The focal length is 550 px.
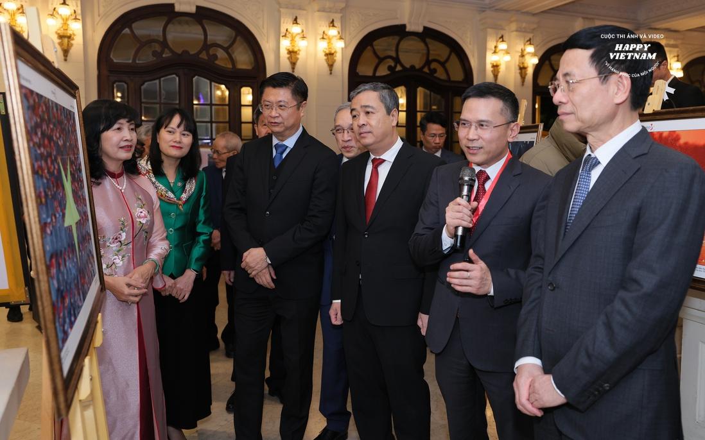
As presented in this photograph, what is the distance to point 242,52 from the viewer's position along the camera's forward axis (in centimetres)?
823

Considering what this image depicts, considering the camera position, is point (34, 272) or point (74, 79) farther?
point (74, 79)

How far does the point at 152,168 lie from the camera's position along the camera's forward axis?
280 centimetres

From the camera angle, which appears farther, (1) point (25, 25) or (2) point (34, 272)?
(1) point (25, 25)

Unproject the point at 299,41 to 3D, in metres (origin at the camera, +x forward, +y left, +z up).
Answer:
(7.99, 0.77, 2.60)

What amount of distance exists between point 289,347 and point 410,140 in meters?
6.89

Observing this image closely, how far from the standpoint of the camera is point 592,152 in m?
1.58

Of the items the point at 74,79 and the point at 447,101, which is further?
the point at 447,101

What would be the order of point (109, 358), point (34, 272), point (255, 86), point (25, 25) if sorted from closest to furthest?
1. point (34, 272)
2. point (109, 358)
3. point (25, 25)
4. point (255, 86)

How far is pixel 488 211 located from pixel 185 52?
7.04 m

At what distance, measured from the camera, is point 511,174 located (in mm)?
2025

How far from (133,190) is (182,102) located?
6.09 m

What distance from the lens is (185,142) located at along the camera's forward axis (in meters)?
2.83

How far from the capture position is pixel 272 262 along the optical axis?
8.70 ft

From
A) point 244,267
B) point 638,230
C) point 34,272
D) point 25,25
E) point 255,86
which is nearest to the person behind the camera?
point 34,272

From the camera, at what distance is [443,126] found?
5438mm

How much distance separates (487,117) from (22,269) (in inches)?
64.0

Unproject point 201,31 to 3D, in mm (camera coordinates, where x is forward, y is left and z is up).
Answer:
(7988, 2195, 2736)

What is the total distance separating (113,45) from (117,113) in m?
6.11

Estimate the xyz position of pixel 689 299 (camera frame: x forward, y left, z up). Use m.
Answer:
(2.43, -1.49, -0.35)

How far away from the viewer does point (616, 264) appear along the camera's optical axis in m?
1.44

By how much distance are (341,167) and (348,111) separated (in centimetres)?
67

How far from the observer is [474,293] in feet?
6.27
